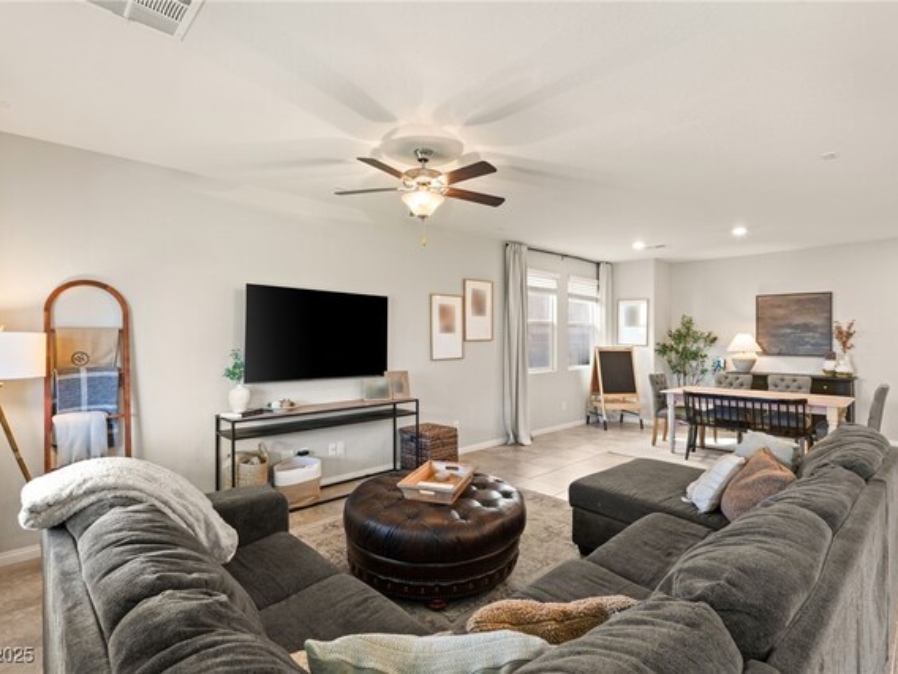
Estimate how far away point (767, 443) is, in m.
2.666
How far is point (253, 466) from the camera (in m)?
3.605
